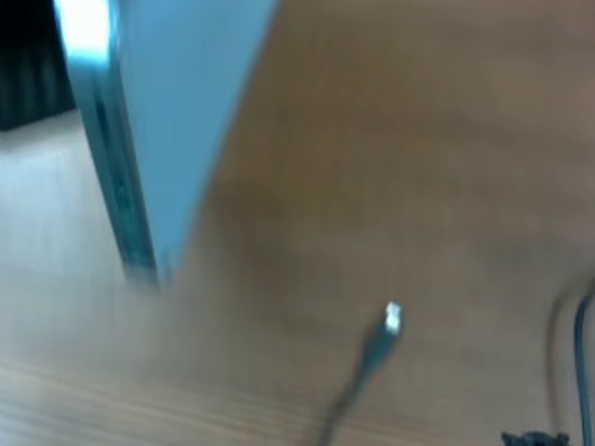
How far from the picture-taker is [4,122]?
162 mm

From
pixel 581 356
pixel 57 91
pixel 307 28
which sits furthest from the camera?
pixel 307 28

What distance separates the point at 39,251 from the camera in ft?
1.199

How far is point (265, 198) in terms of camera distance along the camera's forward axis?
36.2 cm

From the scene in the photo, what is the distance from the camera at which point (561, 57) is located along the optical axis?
0.362 metres

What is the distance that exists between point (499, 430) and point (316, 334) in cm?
11.6

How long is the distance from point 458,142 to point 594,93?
0.080 metres

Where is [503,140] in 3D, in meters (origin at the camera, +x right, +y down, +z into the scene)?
(0.118, -0.048, 0.359)

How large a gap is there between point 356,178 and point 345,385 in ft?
0.404

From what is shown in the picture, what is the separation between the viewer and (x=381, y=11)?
0.370m

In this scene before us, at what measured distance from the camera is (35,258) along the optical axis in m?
0.365

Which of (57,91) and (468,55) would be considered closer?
(57,91)

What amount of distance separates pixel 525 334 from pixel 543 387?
31 millimetres

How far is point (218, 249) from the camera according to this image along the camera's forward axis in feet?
1.183

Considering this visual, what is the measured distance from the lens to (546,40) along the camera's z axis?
1.193 ft

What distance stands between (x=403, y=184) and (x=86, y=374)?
9.01 inches

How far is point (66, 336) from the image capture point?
0.360 m

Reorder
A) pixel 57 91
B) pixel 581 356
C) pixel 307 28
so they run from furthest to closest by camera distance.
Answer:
pixel 307 28 > pixel 581 356 > pixel 57 91

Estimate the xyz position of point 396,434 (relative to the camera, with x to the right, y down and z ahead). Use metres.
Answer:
(0.057, 0.123, 0.346)

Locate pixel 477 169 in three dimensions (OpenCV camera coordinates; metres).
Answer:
(0.104, -0.031, 0.358)

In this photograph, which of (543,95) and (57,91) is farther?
(543,95)

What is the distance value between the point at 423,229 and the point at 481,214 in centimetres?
3.4
